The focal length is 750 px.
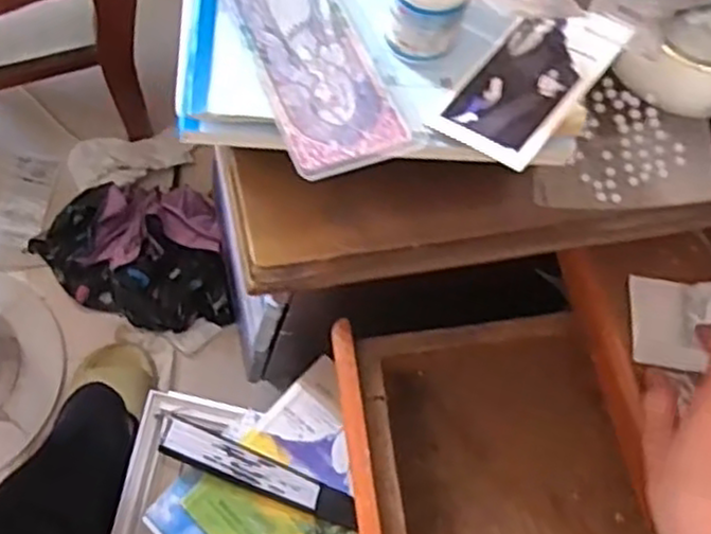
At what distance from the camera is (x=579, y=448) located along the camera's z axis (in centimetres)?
66.9

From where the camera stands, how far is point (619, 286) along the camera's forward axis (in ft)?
1.83

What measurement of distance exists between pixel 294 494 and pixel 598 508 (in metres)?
0.26

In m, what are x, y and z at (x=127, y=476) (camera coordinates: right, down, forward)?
(-0.237, 0.215, 0.758)

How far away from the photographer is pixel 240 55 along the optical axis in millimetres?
340

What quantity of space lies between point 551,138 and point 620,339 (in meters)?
0.25

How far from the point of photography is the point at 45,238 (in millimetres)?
1099

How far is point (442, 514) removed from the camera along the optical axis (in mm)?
671

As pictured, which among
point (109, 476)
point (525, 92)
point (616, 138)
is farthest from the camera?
point (109, 476)

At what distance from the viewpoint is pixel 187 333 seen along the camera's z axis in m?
1.11

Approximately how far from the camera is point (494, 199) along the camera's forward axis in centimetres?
38.9

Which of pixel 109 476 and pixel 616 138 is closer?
pixel 616 138

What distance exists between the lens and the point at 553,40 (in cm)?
35.7

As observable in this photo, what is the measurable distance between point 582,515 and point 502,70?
43.7 centimetres

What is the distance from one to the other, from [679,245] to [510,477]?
0.763 feet

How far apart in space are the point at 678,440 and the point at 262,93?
0.28 metres

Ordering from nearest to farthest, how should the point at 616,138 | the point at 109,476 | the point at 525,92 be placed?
the point at 525,92, the point at 616,138, the point at 109,476

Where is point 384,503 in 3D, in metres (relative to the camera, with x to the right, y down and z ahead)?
(0.017, 0.175, 0.584)

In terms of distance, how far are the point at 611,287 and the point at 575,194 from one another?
0.603 feet

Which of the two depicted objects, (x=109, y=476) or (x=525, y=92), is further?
(x=109, y=476)

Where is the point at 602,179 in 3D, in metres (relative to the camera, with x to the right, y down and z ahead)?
(0.119, -0.045, 0.399)

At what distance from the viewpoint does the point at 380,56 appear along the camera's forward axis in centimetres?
35.4
